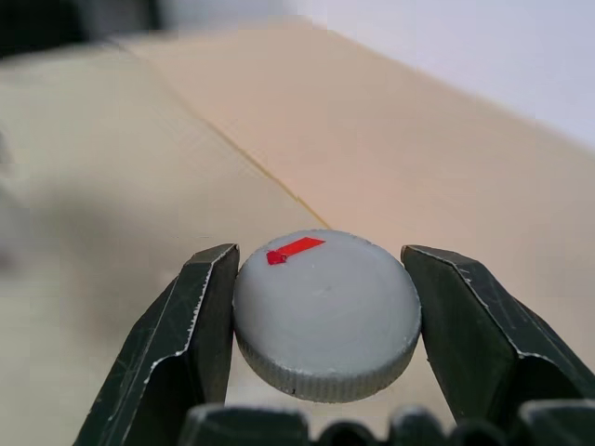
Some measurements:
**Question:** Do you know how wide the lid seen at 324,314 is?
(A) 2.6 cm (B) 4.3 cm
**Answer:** B

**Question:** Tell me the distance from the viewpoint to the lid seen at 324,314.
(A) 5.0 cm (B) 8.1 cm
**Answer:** B

